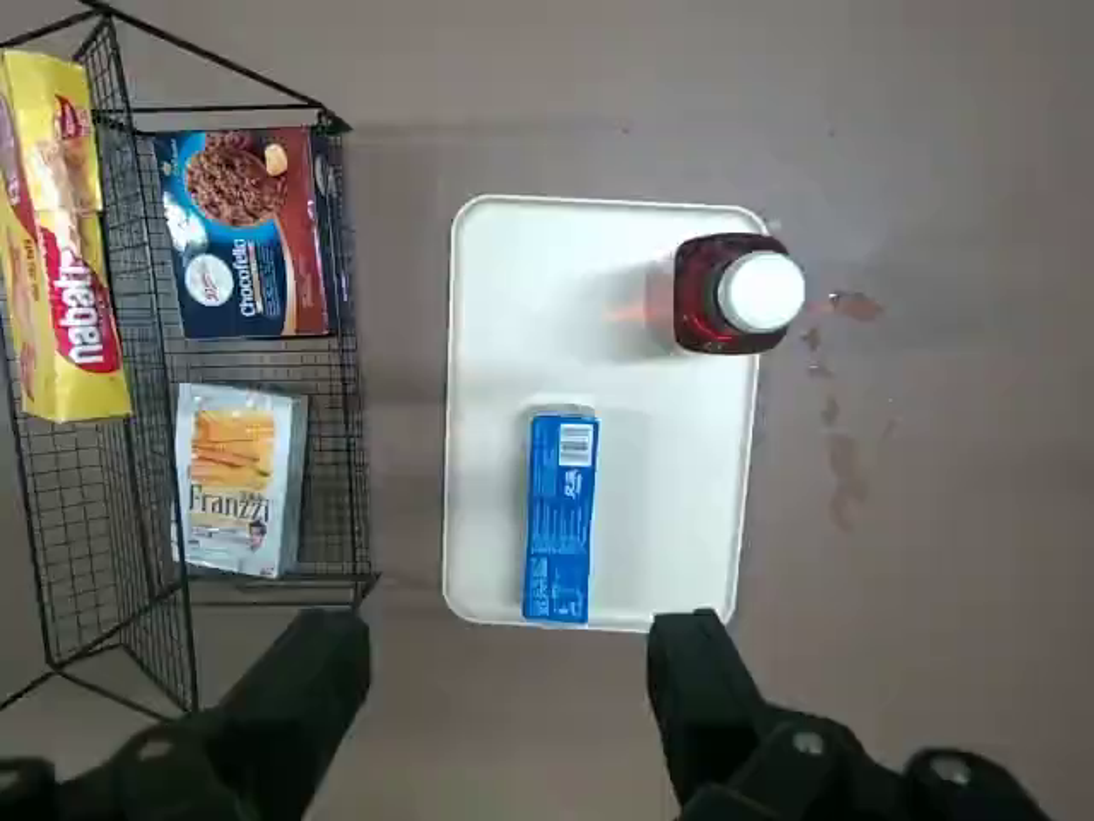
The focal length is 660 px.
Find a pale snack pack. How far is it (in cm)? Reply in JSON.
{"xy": [238, 479], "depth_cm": 55.0}
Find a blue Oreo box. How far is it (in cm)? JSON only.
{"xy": [559, 512], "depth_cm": 53.5}
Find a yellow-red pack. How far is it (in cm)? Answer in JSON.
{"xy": [60, 238], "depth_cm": 35.5}
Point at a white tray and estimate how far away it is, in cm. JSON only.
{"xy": [658, 479], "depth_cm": 59.2}
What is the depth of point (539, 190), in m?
0.557
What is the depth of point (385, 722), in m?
0.637
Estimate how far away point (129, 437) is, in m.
0.596
